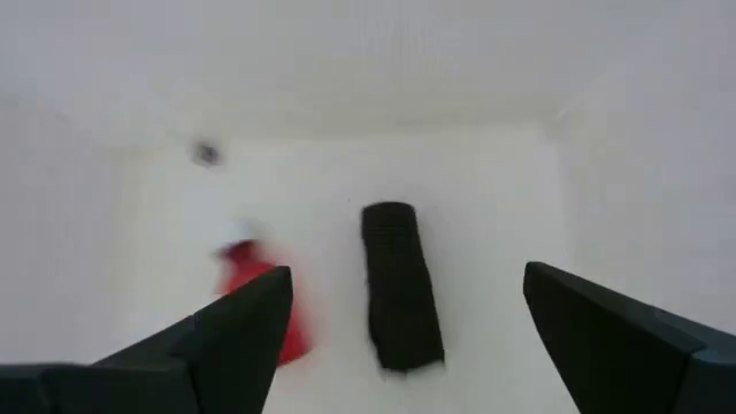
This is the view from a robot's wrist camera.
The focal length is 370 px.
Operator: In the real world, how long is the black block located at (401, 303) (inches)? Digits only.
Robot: 4.2
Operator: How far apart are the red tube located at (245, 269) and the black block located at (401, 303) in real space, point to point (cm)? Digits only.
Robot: 12.4
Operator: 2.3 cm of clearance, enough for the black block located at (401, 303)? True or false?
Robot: false
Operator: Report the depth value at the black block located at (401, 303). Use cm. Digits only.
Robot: 23.1
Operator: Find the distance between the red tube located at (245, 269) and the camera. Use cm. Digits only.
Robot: 28.0
